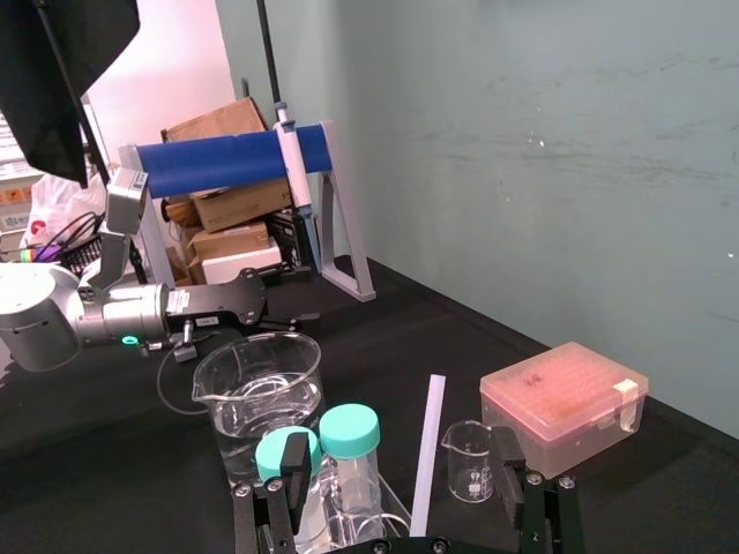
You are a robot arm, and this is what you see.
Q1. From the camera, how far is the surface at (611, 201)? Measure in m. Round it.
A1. 0.71 metres

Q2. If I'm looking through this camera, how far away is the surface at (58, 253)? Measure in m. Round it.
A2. 1.12 metres

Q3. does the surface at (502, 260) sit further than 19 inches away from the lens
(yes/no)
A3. Yes

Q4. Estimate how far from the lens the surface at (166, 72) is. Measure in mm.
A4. 2205 millimetres

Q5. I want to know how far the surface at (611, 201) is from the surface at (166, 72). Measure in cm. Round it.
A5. 223 centimetres

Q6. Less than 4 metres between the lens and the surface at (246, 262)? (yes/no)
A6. Yes

